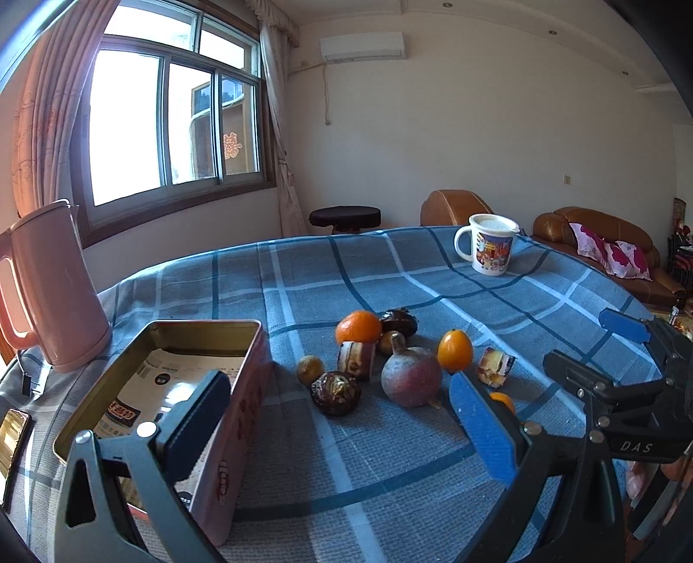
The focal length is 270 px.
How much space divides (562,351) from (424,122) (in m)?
2.440

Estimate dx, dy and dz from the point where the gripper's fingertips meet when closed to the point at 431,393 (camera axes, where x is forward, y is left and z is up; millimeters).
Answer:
(53, -70, -38)

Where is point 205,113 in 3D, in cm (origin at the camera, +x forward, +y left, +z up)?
(132.8, 92.0, 126.4)

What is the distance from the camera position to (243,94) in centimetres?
168.3

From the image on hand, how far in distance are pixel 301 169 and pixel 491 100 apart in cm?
203.6

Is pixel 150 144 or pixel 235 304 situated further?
pixel 150 144

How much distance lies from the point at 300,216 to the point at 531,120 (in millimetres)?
2556

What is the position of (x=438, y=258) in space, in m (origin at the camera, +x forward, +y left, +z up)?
(0.478, -0.192, 0.072)

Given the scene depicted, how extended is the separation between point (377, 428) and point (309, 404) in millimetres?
61

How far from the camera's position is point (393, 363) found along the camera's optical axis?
0.197m

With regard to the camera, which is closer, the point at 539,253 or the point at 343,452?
the point at 343,452

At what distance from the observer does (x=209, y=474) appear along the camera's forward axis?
10.9cm

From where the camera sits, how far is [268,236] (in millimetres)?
2214

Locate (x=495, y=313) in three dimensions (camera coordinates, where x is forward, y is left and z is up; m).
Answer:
(0.319, -0.216, -0.024)

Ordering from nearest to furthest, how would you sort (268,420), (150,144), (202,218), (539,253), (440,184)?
(268,420), (539,253), (150,144), (202,218), (440,184)

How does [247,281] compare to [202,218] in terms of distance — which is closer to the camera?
[247,281]

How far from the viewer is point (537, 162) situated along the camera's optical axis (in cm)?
179.2

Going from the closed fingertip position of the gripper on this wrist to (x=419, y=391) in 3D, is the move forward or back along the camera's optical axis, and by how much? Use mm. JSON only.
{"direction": "forward", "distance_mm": 50}

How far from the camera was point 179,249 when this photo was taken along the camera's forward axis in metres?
1.260

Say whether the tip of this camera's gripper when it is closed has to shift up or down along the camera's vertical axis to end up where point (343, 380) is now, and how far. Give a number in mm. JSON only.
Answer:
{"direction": "down", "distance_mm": 33}

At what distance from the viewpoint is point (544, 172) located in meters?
1.810

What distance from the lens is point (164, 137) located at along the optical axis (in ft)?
3.362

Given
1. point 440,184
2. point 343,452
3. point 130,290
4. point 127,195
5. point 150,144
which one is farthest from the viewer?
point 440,184

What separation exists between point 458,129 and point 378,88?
0.834 meters

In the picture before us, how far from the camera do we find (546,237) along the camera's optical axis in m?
1.829

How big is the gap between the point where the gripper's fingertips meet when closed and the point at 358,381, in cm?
11.2

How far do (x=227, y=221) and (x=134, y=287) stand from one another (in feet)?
4.752
